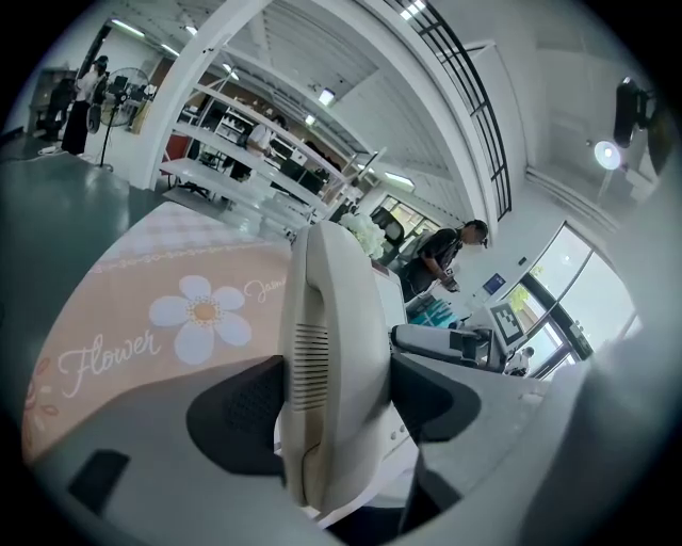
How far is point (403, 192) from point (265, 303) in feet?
18.740

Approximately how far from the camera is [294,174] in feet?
6.580

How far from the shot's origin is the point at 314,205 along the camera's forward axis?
69.59 inches

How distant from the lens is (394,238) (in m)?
1.217

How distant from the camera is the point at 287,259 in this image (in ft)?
1.717

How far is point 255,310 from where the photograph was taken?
1.012 feet

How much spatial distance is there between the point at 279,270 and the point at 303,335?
403 millimetres

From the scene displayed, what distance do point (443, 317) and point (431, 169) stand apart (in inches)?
105.21

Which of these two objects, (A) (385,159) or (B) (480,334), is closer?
(B) (480,334)

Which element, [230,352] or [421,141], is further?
[421,141]

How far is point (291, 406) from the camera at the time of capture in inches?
2.90

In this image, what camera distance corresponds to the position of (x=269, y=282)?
396mm

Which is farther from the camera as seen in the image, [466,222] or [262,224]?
[466,222]

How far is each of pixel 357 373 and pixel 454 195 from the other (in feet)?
12.831

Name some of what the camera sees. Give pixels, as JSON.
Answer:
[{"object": "handset", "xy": [330, 320]}]

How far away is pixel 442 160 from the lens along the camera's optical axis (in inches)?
82.38

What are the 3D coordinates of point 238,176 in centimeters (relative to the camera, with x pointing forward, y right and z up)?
(197.0, -152.0, 148.3)

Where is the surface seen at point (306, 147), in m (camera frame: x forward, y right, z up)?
(1.282, -0.311, 1.210)
